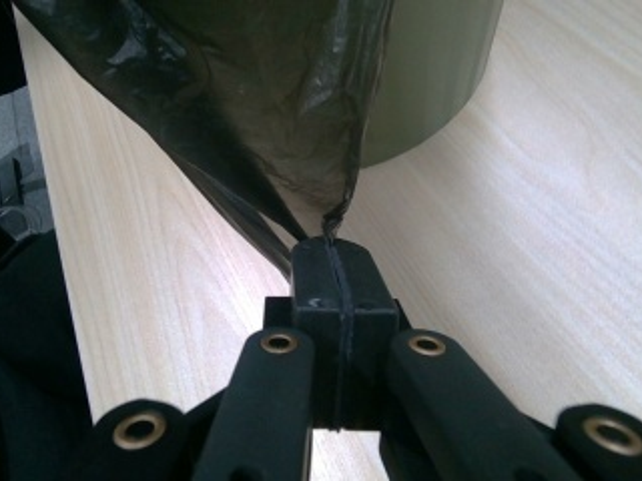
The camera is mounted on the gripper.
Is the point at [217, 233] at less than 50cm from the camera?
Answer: Yes.
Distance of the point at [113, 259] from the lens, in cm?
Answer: 22.2cm.
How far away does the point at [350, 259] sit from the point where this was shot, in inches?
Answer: 4.1in.
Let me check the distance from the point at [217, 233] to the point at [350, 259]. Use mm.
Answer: 126mm.
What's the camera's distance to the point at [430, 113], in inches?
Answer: 7.9in.
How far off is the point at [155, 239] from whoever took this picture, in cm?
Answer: 22.3cm.
